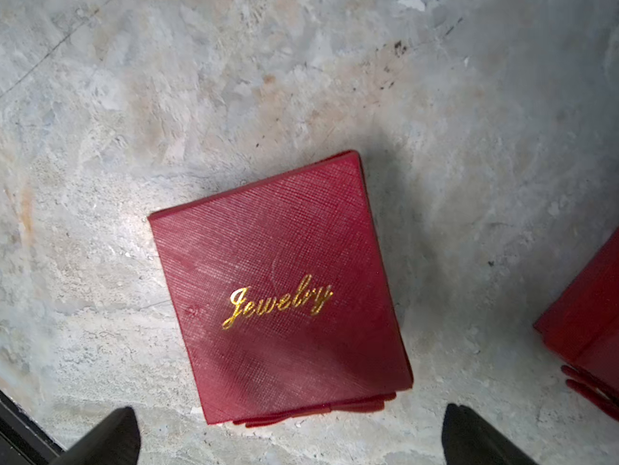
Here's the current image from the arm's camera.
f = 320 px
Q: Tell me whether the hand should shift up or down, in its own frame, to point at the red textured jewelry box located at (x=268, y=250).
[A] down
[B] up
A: [B]
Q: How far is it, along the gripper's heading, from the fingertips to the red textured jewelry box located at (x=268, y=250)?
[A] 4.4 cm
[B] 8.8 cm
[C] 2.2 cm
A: [A]
